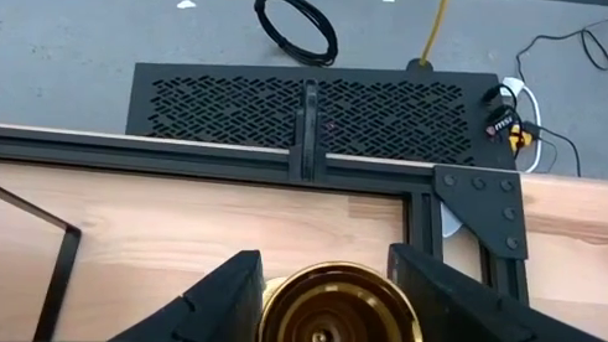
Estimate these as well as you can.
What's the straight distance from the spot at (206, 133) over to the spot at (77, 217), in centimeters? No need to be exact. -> Looks like 35 cm.
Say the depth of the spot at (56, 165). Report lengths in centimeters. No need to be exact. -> Depth: 29 cm.
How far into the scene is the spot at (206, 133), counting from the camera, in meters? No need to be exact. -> The spot at (206, 133) sits about 0.61 m away.
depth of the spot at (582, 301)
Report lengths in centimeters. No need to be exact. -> I'd estimate 28 cm.
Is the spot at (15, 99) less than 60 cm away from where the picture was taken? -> no
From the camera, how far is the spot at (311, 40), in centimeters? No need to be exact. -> Roughly 136 cm.
